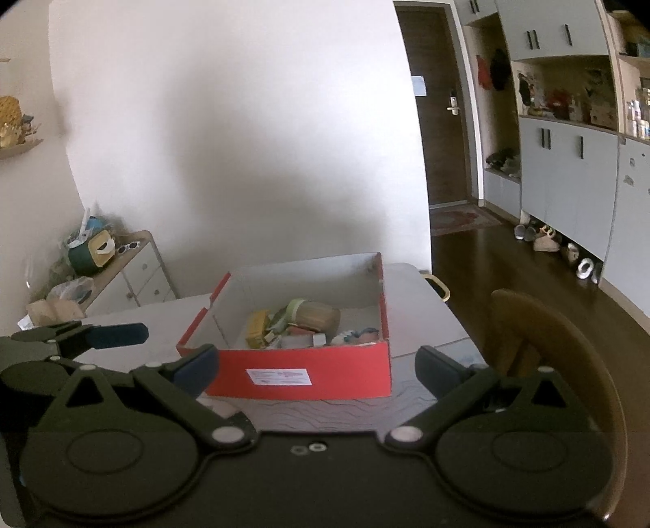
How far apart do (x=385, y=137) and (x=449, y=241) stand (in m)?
1.357

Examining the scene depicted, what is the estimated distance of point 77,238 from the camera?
923 millimetres

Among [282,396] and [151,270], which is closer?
[282,396]

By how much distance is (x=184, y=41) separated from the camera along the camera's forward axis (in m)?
0.837

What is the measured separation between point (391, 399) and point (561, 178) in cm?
201.1

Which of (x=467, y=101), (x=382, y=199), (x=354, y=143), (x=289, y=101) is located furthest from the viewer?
(x=467, y=101)

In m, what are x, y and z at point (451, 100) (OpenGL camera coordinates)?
(1.233, 1.643, -2.277)

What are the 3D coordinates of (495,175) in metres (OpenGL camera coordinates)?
(1.566, 0.902, -2.252)

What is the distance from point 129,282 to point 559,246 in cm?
255.0

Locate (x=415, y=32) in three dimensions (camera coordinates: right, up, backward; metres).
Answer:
(0.866, 2.189, -1.949)

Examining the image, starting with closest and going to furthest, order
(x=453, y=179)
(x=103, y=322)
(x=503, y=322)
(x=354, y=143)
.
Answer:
1. (x=503, y=322)
2. (x=103, y=322)
3. (x=354, y=143)
4. (x=453, y=179)

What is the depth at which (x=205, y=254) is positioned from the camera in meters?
1.310

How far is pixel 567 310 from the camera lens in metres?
1.252

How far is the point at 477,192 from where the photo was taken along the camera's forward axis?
8.546 ft

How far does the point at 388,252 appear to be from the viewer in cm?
136.0

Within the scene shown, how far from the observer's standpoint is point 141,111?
3.159ft

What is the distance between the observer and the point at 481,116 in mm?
2183

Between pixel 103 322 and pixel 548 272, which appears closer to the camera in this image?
pixel 103 322

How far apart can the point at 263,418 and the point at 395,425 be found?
0.553 ft

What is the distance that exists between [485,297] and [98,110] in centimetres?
221.6

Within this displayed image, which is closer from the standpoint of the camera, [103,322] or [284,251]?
[103,322]

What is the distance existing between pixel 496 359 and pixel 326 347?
15.87 inches

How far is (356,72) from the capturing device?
0.963 metres
